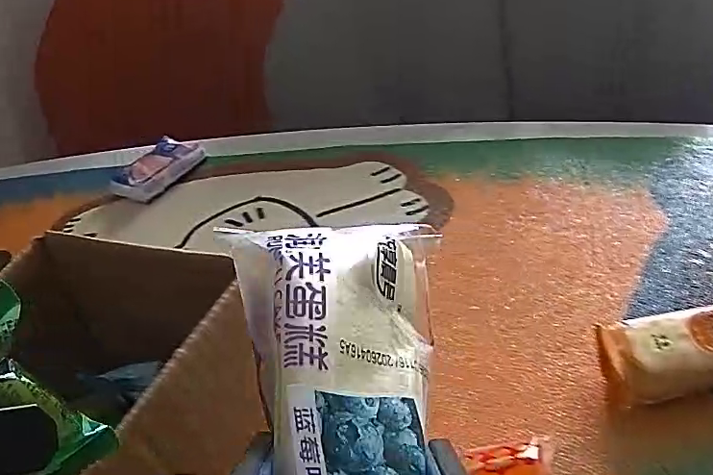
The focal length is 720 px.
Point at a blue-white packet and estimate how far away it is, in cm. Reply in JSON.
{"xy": [157, 167], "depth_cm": 58.5}
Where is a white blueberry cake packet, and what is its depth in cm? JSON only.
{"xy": [336, 338], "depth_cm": 14.0}
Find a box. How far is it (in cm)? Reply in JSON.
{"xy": [164, 386], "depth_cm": 24.5}
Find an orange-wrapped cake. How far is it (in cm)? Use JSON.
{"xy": [698, 352], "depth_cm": 30.1}
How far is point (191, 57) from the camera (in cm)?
95.8
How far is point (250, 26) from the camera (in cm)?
89.9
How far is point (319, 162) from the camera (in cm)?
55.7
